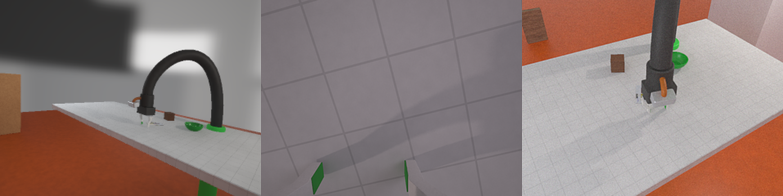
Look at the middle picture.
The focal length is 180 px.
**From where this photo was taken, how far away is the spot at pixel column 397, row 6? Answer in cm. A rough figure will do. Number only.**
9

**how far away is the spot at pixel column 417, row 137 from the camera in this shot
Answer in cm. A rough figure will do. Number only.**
10

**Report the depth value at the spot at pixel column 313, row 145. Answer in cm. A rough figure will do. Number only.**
10

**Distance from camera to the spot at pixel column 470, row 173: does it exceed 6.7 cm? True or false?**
True

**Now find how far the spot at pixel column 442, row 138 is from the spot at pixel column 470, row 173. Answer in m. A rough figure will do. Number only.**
0.03

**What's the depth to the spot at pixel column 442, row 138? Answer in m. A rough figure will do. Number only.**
0.10

